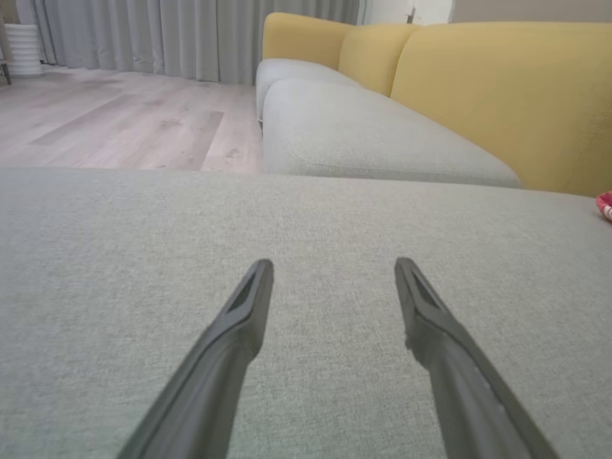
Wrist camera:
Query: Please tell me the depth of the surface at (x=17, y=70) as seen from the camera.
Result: 93.3 in
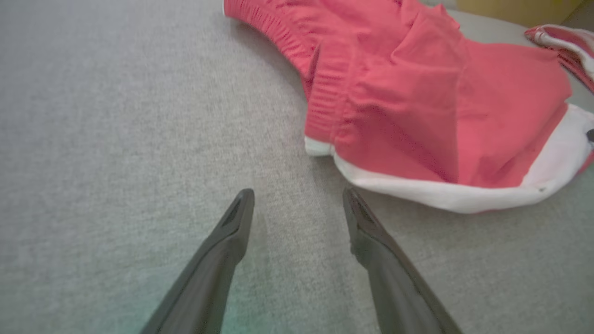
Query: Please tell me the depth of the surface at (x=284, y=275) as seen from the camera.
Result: 3.9 in
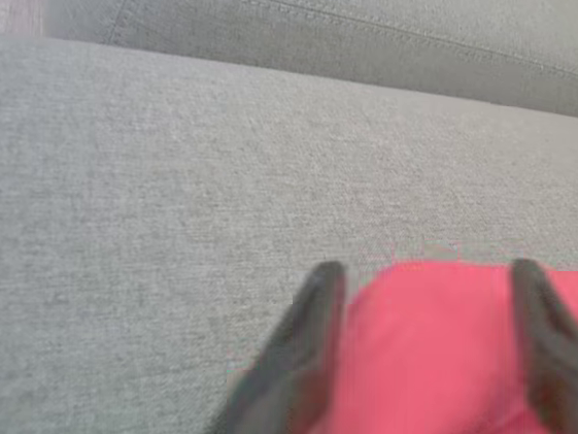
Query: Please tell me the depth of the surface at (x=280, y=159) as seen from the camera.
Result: 7.9 in
